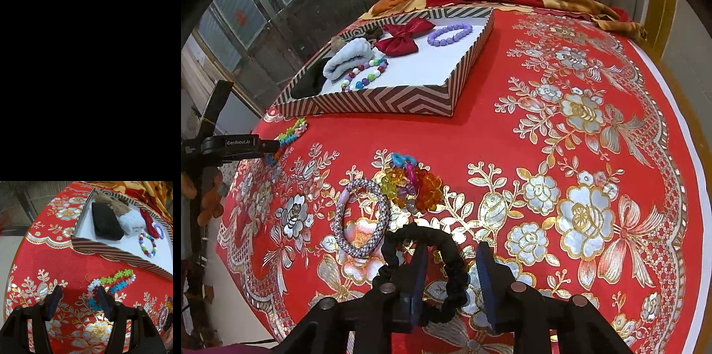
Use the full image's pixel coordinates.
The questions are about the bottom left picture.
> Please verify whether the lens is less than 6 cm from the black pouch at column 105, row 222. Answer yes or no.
No.
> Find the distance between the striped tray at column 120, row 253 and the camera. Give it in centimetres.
~11.6 cm.
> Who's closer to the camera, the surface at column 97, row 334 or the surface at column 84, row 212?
The surface at column 97, row 334.
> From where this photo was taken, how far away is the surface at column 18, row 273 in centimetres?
~11.4 cm.
